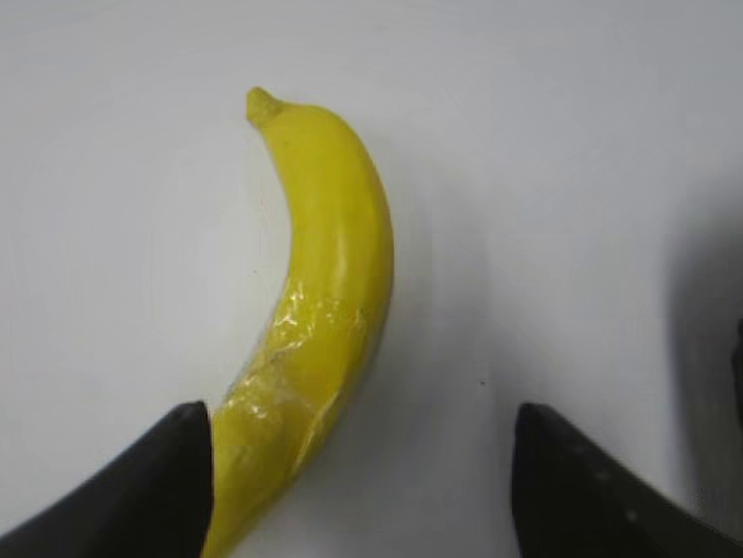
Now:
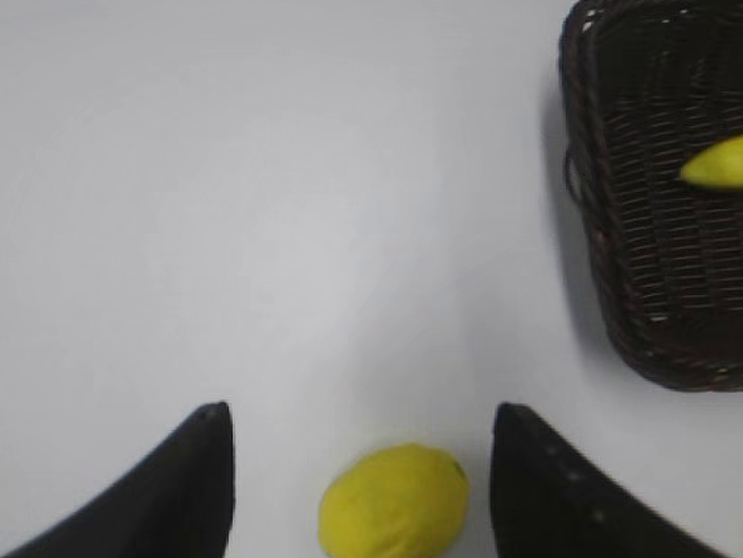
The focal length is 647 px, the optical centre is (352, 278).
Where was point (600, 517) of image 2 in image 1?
on the gripper
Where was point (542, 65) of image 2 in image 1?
[612, 198]
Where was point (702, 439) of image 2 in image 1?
out of view
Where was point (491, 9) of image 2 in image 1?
[519, 99]
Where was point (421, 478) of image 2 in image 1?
out of view
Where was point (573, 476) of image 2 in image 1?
on the gripper
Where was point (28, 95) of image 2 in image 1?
out of view
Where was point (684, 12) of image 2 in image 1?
out of view
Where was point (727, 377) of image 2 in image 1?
out of view
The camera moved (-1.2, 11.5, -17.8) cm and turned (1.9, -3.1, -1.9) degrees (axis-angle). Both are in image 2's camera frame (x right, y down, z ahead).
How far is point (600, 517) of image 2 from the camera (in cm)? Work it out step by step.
Same point in image 1: it moves with the camera, so can't triangulate
Estimated depth ≈ 8.1 cm
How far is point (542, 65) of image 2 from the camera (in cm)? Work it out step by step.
Same point in image 1: (612, 198)
Lens distortion: small
Corrected for the turn = (612, 198) rotated by (-1.9, 3.1, 1.9) degrees = (655, 227)
Parallax in y = 227 - 65 = 162 px
Pixels from centre = 227 - 278 = -51 px
Depth = (focal length · move down - pixels from centre · move ahead) / parallax = (647 · 11.5 - (-51) · (-17.8)) / 162 = (7440.5 - 907.8) / 162 = 6532.7 / 162 = 40.3 cm
